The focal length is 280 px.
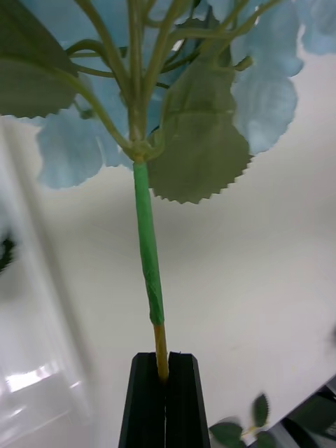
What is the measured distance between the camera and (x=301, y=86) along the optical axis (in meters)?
0.422

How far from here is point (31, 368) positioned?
0.285 metres

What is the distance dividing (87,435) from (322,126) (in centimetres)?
54.5

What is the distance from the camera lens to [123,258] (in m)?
0.322

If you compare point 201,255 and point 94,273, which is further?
point 201,255

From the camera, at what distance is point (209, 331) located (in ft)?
1.215

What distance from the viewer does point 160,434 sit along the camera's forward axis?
7.5 cm

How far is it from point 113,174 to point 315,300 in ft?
1.246

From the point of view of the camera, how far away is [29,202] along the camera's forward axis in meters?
0.281

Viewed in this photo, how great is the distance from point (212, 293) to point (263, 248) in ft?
0.337

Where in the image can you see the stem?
(148, 266)

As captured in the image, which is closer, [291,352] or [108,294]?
[108,294]

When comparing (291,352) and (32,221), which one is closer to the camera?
(32,221)

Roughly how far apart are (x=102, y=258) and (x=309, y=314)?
1.146 ft

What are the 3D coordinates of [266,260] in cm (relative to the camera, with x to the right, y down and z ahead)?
(14.7, 5.3, 40.4)

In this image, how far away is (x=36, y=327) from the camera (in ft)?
0.939

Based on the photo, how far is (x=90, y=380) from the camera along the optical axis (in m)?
0.311

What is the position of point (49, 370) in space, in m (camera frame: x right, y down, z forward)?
(-0.126, 0.157, 0.292)
